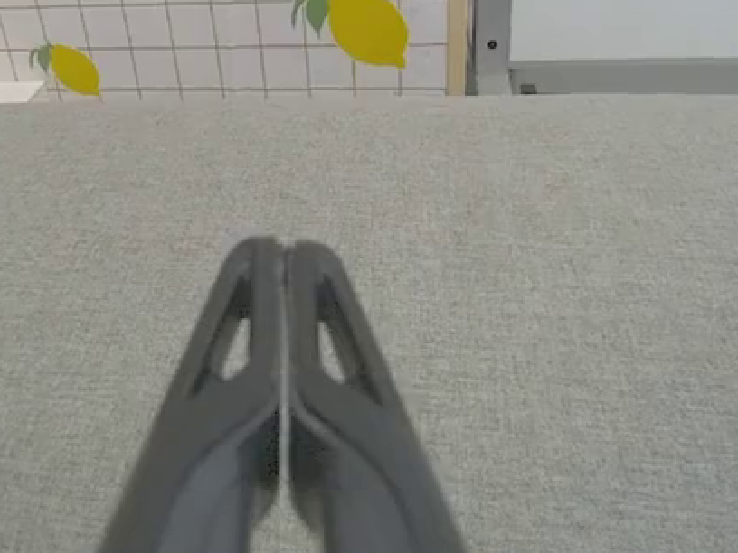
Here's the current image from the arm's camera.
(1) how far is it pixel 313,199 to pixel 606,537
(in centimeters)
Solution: Roughly 16.4 cm.
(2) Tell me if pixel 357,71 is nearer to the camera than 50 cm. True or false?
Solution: False.
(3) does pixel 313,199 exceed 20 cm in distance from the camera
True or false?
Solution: True.
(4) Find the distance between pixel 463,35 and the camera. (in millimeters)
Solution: Roughly 806 mm.
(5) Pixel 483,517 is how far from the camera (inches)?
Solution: Roughly 9.1 in.
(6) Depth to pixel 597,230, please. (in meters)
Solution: Roughly 0.329 m.
